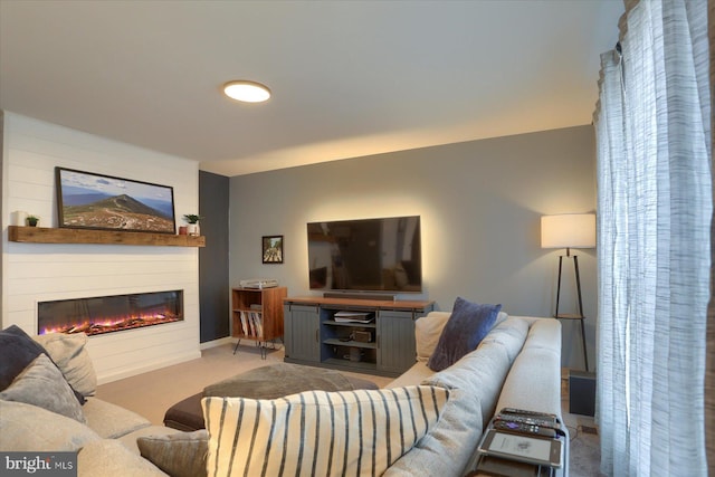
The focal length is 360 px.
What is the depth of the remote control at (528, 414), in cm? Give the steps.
Edge pixels: (501, 409), (557, 418)
Real span across the line of sight ≈ 16.5 cm
Apparent span = √((557 - 501)² + (418 - 409)²) = 57 px
Depth = focal length × real span / apparent span = 360 × 16.5 / 57 = 104.2 cm
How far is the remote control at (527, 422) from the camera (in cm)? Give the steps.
Edge pixels: (495, 418), (559, 423)
Real span across the line of sight ≈ 17.3 cm
Apparent span = √((559 - 495)² + (423 - 418)²) = 64 px
Depth = focal length × real span / apparent span = 360 × 17.3 / 64 = 97.3 cm
